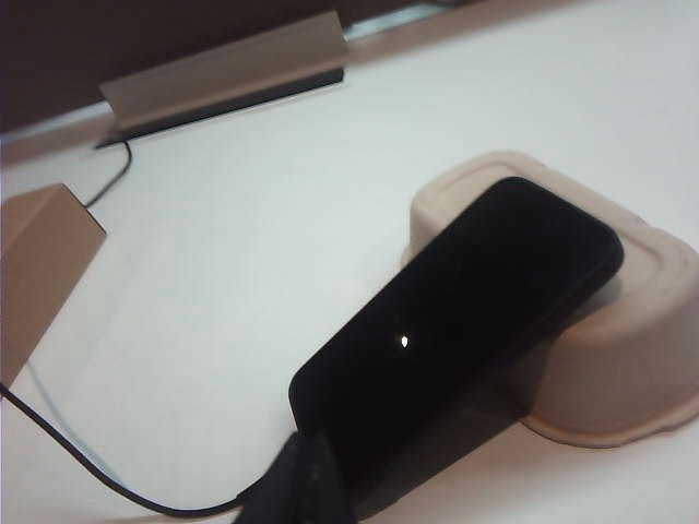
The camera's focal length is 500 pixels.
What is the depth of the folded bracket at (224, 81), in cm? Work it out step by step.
Actual span ≈ 37.4 cm
Edges: (115, 117), (346, 42)
Apparent span = √((346 - 115)² + (117 - 42)²) = 243 px
Depth = focal length × actual span / apparent span = 500 × 37.4 / 243 = 77.0 cm
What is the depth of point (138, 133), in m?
0.70
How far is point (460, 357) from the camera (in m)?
0.21
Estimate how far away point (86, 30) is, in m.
0.71
